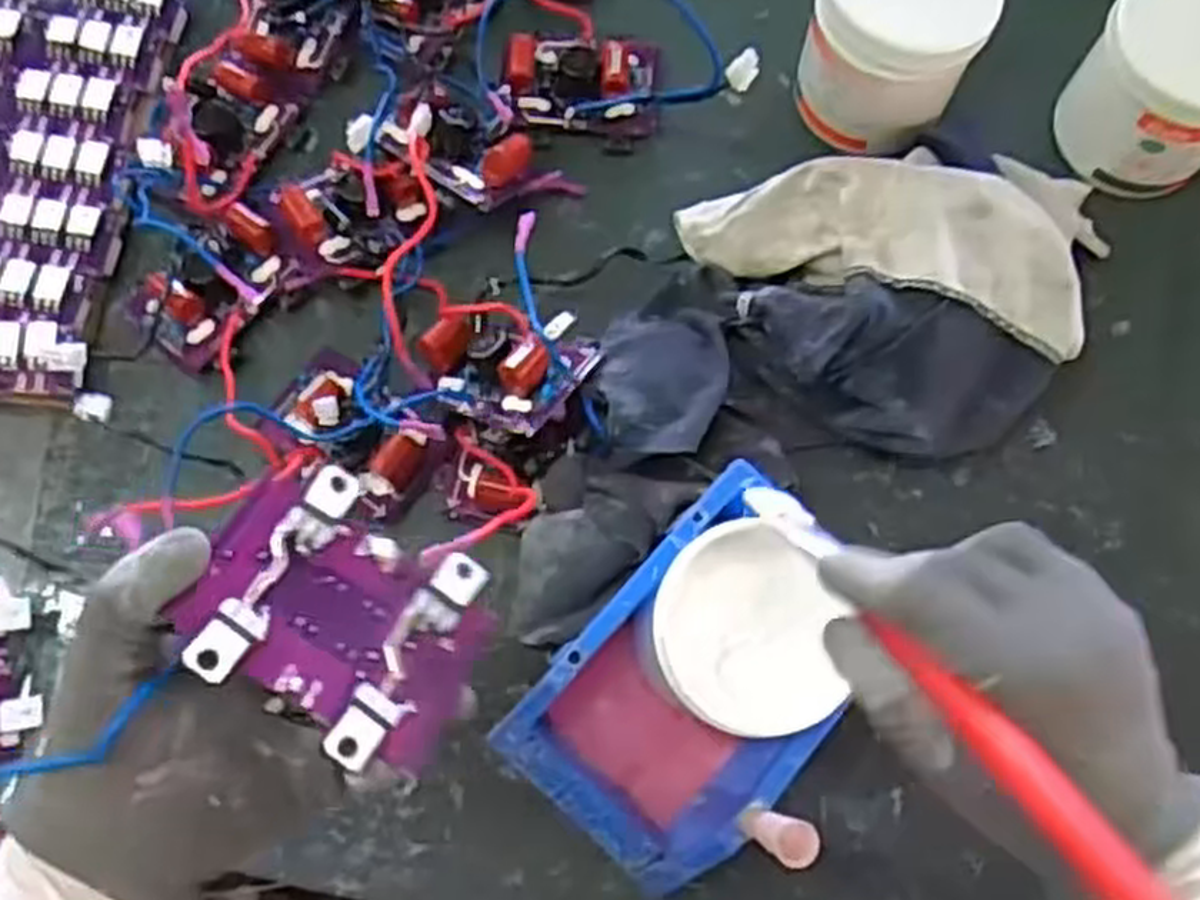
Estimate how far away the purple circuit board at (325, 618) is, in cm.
36.8
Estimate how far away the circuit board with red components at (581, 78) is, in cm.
66.3
